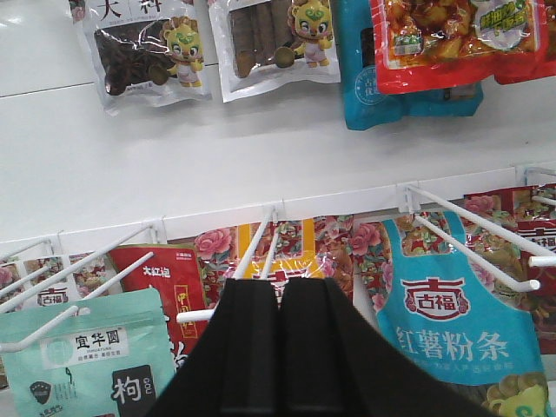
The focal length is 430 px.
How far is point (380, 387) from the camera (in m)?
0.071
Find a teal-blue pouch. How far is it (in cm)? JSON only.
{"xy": [105, 364], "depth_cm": 35.6}
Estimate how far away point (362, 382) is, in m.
0.073
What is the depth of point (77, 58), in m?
0.534
